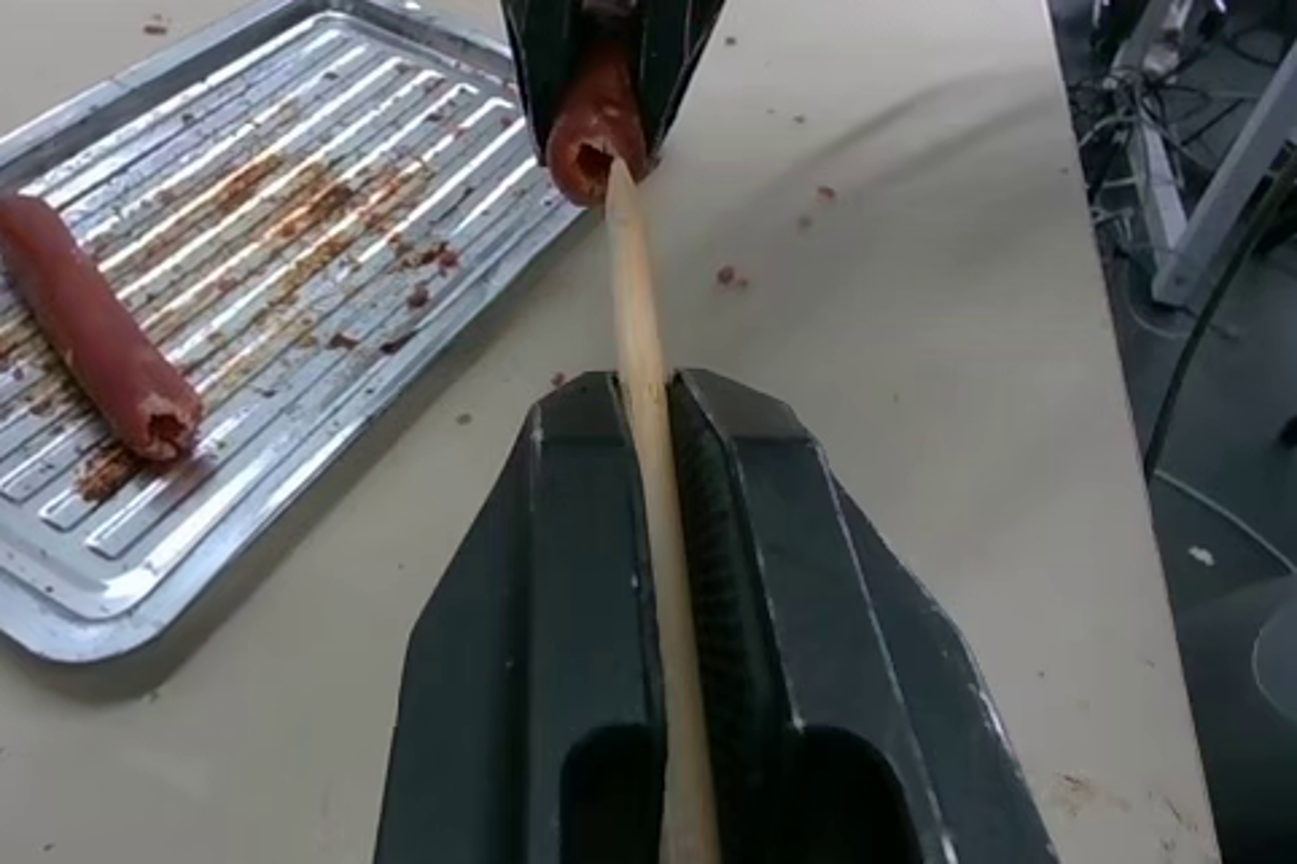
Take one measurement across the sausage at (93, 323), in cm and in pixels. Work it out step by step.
Physical span ≈ 1.6 cm
Endpoints: (56, 352), (118, 305)
Span in the image = sqrt((118 - 56)^2 + (352 - 305)^2) = 78 px
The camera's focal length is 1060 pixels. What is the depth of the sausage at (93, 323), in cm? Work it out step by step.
Distance from the camera = focal length * physical span / span in the image = 1060 * 1.6 / 78 = 21.7 cm
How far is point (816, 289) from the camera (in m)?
0.272
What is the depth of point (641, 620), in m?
0.063
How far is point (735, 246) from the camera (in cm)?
28.4
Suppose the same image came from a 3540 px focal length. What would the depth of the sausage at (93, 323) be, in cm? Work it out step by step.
Distance from the camera = focal length * physical span / span in the image = 3540 * 1.6 / 78 = 72.6 cm
